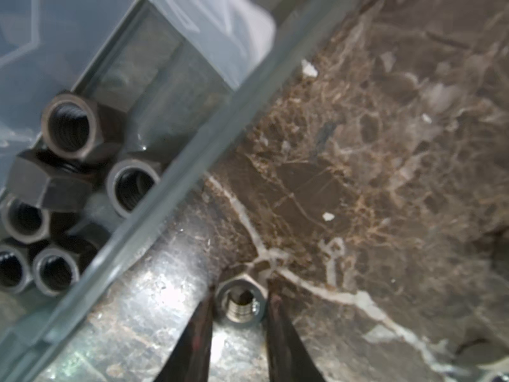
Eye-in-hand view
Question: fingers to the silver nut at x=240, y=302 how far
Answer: Roughly 0.3 cm

